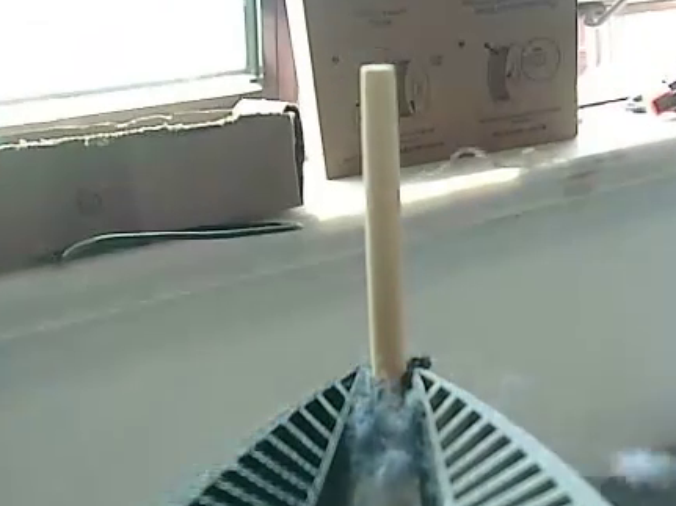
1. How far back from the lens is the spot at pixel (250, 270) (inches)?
That's 14.2 inches.
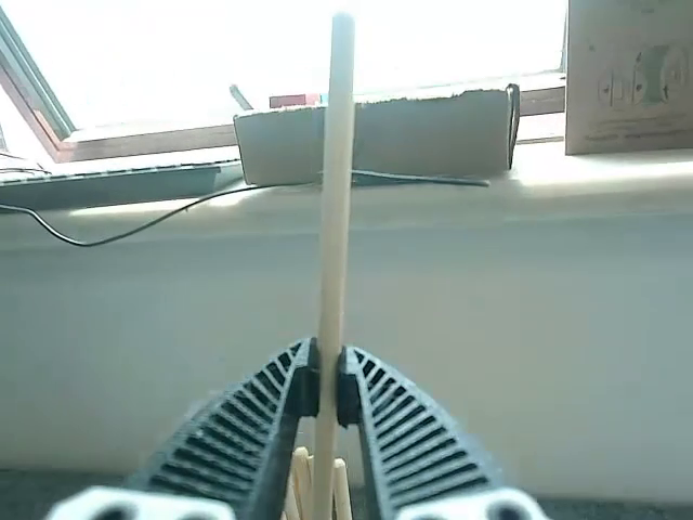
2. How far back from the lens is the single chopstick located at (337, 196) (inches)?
That's 4.5 inches.
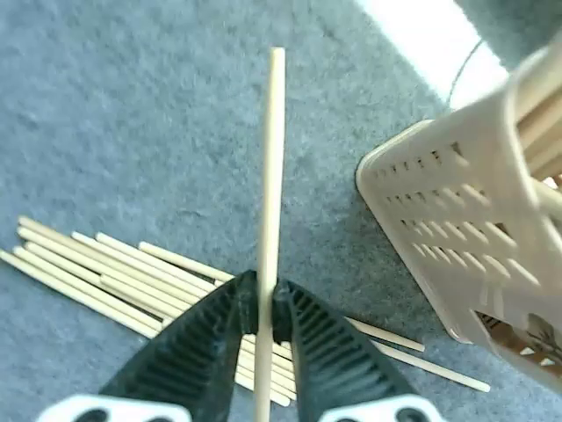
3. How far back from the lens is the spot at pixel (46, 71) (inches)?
That's 9.6 inches.
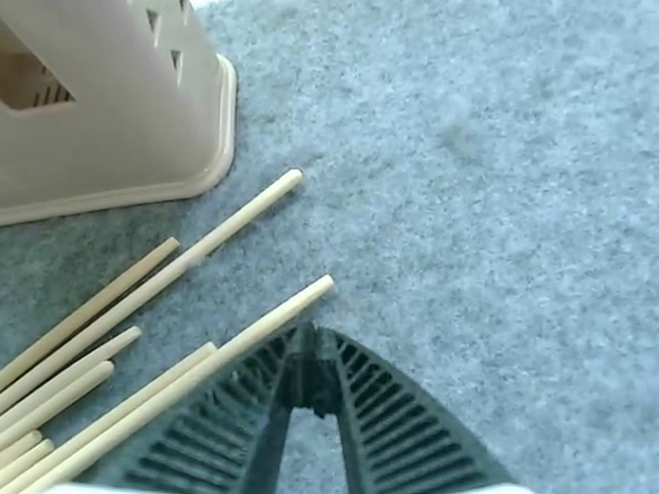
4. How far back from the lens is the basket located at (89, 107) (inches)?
That's 6.5 inches.
